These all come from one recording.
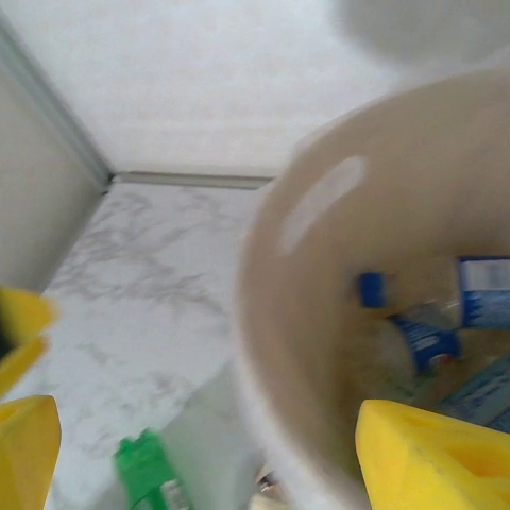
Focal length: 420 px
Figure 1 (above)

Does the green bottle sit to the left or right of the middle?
Left.

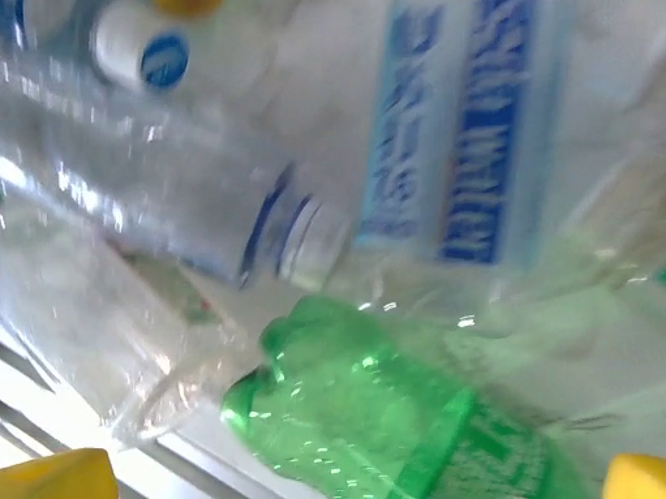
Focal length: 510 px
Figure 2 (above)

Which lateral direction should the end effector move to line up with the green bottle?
Right.

